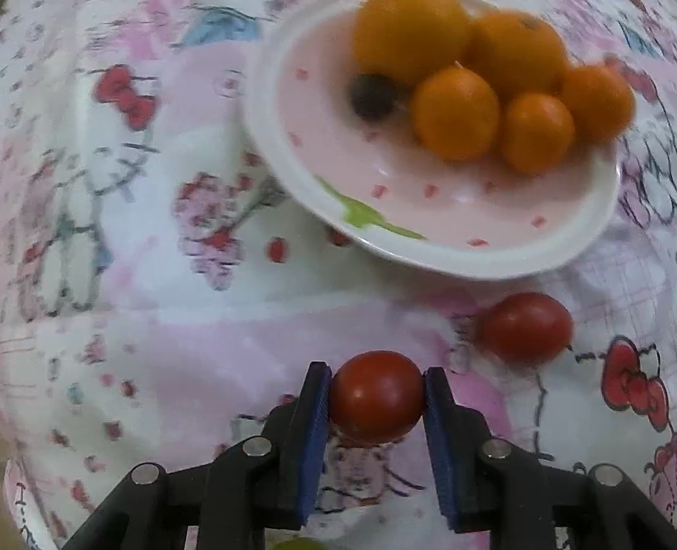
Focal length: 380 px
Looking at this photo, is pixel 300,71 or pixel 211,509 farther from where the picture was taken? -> pixel 300,71
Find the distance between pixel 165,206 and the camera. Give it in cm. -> 15.5
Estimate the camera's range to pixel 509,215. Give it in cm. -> 16.6
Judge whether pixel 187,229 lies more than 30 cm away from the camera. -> No
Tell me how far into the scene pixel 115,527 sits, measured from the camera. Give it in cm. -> 5.2
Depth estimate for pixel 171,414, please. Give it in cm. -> 13.1
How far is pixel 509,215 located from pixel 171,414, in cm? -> 17.3
